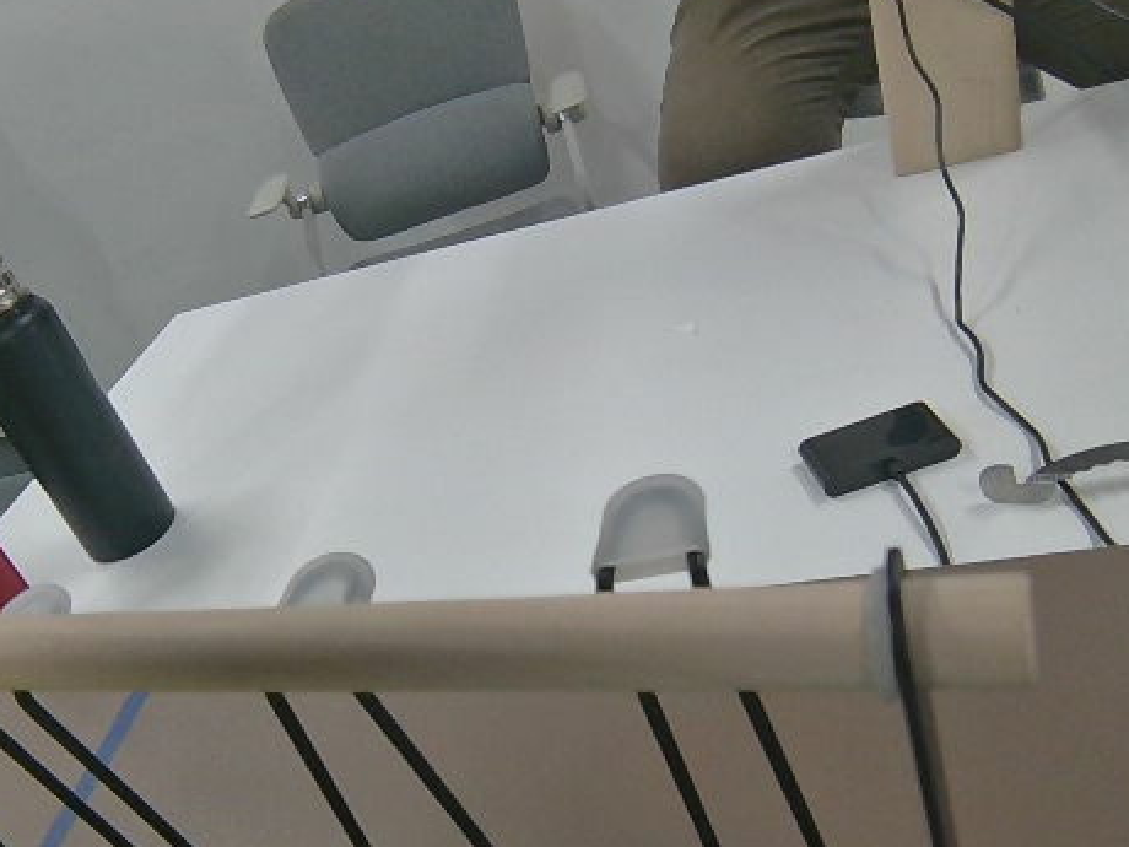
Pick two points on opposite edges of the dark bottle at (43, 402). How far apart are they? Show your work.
Actual span ≈ 6.9 cm
Edge pixels: (2, 430), (90, 372)
Span in pixels = √((90 - 2)² + (430 - 372)²) = 105 px
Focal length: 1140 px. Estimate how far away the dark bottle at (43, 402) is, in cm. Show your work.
Distance = focal length × actual span / span in pixels = 1140 × 6.9 / 105 = 74.9 cm
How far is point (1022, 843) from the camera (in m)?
0.31
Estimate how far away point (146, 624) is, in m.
0.20
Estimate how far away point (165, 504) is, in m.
0.85
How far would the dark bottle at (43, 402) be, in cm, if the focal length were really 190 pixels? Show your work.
Distance = focal length × actual span / span in pixels = 190 × 6.9 / 105 = 12.5 cm
